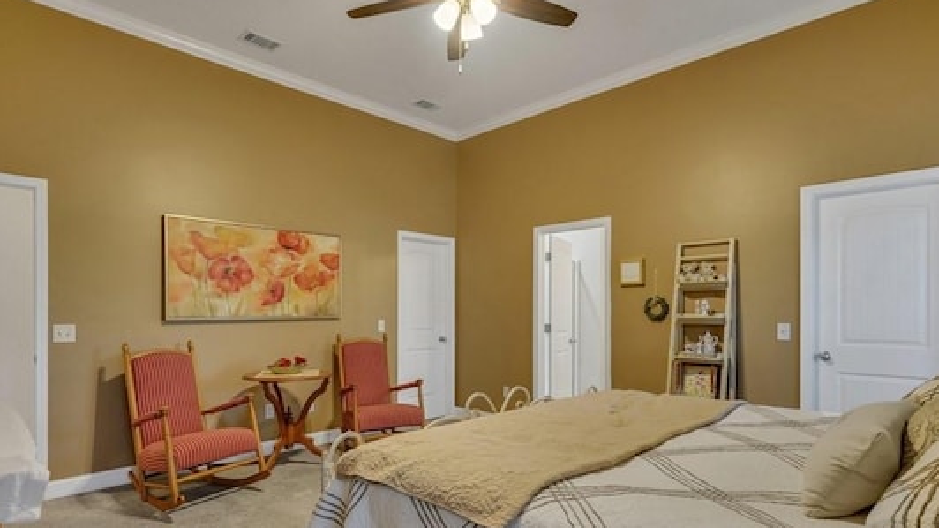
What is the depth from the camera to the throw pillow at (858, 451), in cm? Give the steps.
Opposite edges: (858, 407), (858, 513)
Physical size across the line of sight ~ 24.5 cm
Apparent size = 513 - 407 = 106 px
Focal length ~ 510 px
Distance = focal length * physical size / apparent size = 510 * 24.5 / 106 = 117.9 cm
